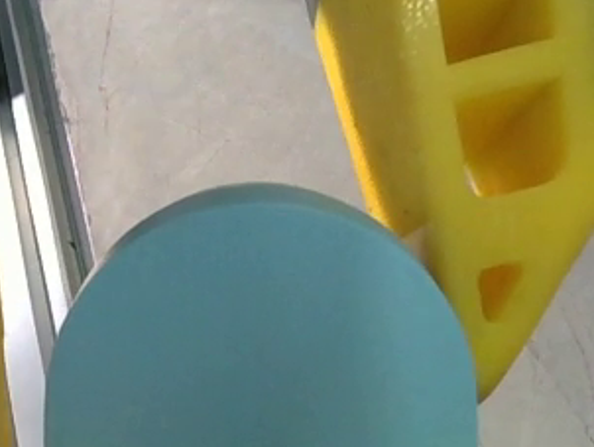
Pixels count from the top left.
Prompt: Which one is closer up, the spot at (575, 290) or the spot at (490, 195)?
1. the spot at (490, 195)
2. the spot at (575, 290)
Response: 1. the spot at (490, 195)

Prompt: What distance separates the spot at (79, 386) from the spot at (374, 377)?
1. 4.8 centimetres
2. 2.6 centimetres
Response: 2. 2.6 centimetres

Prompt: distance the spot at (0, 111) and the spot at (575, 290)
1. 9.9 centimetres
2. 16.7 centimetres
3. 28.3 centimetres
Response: 3. 28.3 centimetres

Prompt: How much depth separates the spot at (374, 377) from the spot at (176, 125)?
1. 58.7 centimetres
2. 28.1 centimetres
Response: 2. 28.1 centimetres

